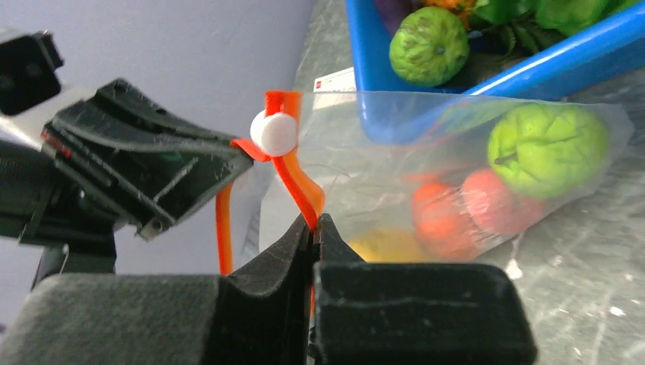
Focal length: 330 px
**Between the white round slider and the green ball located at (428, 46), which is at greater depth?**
the green ball

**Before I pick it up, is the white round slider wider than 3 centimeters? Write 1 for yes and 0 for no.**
0

